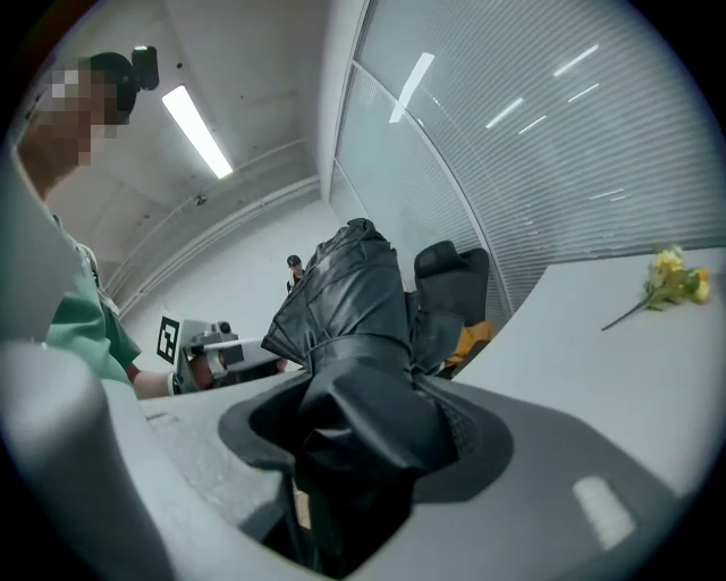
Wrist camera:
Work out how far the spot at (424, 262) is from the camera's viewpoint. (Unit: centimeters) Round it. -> 102 cm.
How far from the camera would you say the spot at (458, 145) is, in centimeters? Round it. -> 60 cm.
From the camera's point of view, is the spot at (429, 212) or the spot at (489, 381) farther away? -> The spot at (429, 212).
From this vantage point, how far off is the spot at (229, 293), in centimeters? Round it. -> 237 cm.
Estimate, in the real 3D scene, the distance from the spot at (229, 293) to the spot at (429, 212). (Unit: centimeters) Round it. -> 301 cm.
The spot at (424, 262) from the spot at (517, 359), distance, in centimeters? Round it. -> 80 cm.
